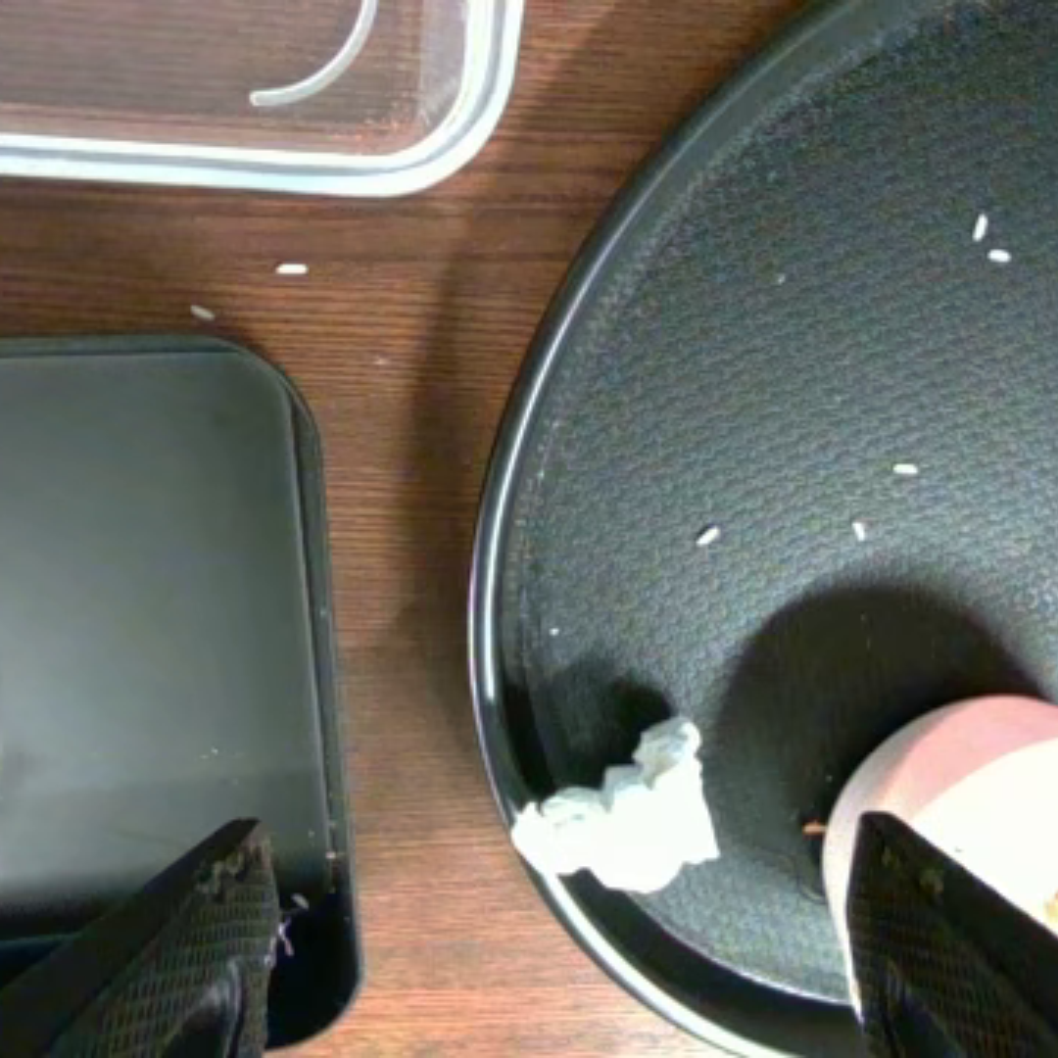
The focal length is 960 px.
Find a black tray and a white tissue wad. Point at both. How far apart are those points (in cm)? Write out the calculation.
Black tray: pixel (792, 342), depth ≈ 25.0 cm
White tissue wad: pixel (621, 833), depth ≈ 25.8 cm
Gap across the image ≈ 13.8 cm
Depth gap = 25.8 - 25.0 = 0.8 cm
Distance = sqrt(gap across the image^2 + depth gap^2) = sqrt(13.8^2 + 0.8^2) = 13.8 cm
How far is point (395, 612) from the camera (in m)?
0.260
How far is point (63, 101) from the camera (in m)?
0.210
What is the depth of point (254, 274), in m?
0.227
